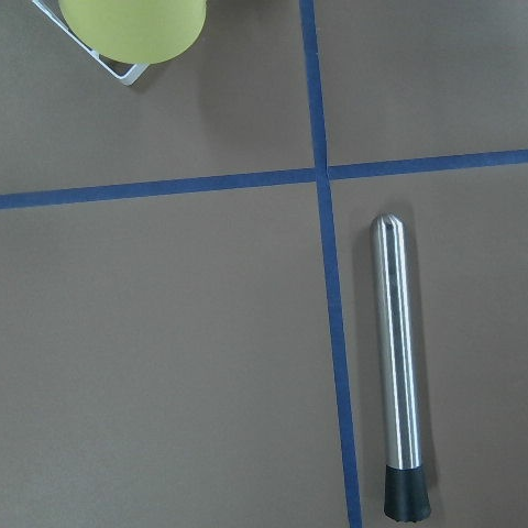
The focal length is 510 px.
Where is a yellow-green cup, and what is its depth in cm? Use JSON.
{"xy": [132, 32], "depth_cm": 26.4}
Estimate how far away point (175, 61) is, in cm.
35.6
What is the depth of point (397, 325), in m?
0.359
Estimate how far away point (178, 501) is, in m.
0.365
